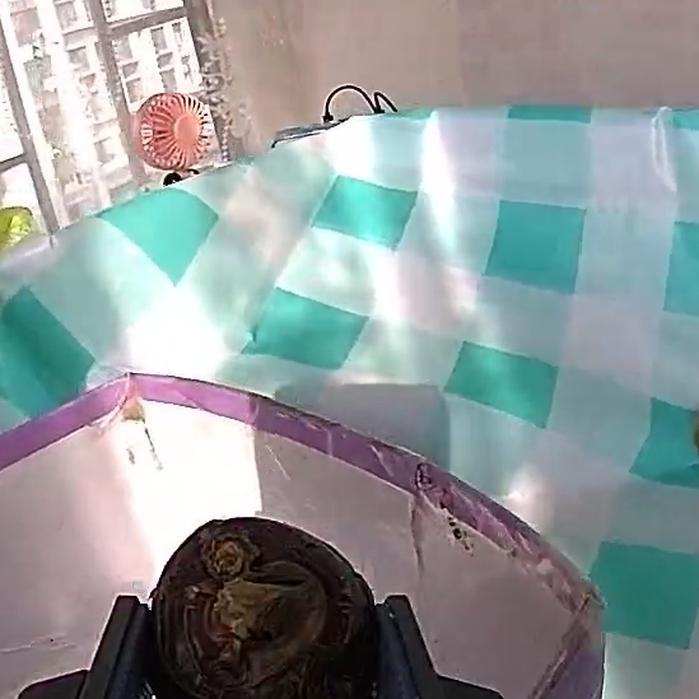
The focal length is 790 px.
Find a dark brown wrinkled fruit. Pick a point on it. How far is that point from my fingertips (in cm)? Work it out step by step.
Where the fingertips would meet: pixel (267, 646), depth ≈ 12.9 cm
Dark brown wrinkled fruit: pixel (265, 627), depth ≈ 10.9 cm
Ahead = object depth − fingertip depth = 10.9 − 12.9 = -2.0 cm
Right of the fingertips ≈ 0.0 cm
Down from the fingertips ≈ -0.9 cm
Distance = √(ahead² + right² + down²) = √((-2.0)² + 0.0² + (-0.9)²) = 2.2 cm
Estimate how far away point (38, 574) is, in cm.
35.6
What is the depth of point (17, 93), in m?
1.09
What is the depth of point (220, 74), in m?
1.17
